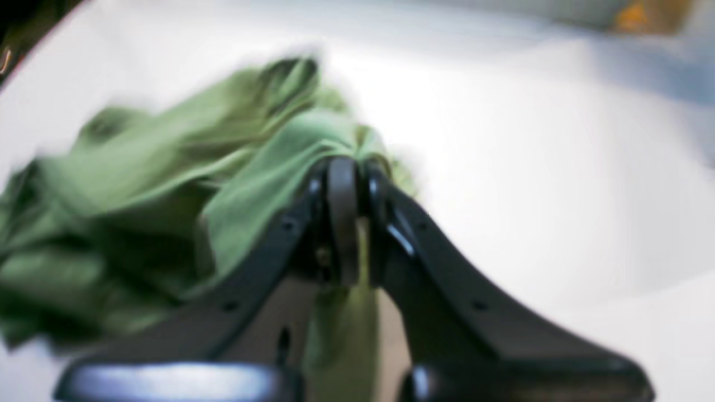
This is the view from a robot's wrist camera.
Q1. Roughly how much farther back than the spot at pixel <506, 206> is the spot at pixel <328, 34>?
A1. How much farther the spot at pixel <328, 34> is than the spot at pixel <506, 206> from the camera: 14.5 cm.

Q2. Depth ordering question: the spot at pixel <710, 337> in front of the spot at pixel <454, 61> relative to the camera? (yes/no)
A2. Yes.

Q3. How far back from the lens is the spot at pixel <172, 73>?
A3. From the lens, the spot at pixel <172, 73> is about 40.4 cm away.

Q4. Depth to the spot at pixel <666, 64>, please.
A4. The distance between the lens and the spot at pixel <666, 64> is 42.0 cm.

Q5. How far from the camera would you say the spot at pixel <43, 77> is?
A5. Seen from the camera, the spot at pixel <43, 77> lies at a depth of 40.3 cm.

